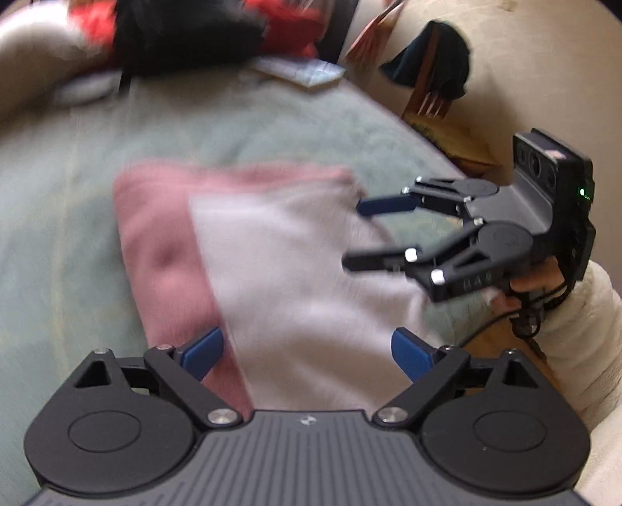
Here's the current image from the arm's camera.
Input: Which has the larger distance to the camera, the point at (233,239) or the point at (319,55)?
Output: the point at (319,55)
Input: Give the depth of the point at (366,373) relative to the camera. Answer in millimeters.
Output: 184 mm
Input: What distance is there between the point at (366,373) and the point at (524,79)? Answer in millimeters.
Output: 1631 mm
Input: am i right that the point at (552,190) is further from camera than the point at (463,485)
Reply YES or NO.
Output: YES
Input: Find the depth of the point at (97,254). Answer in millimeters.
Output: 206 mm
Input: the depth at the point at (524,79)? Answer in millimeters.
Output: 929 mm
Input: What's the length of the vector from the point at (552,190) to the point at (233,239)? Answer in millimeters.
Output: 229 mm
